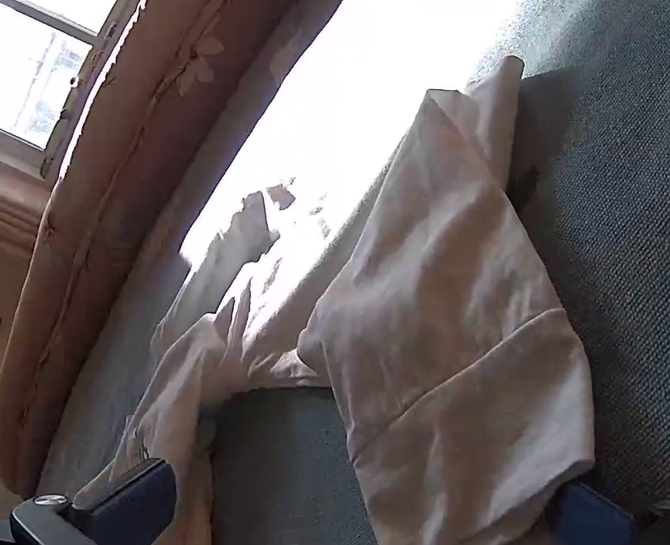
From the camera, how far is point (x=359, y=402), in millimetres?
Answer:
roughly 182 mm
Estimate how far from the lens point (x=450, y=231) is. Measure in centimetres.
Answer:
roughly 17.8 cm
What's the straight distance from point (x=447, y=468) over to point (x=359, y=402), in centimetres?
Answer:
roughly 4.5 cm
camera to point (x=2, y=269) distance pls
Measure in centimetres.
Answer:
roughly 249.3 cm
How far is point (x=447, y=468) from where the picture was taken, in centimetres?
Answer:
roughly 14.3 cm
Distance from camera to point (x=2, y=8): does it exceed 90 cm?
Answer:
yes
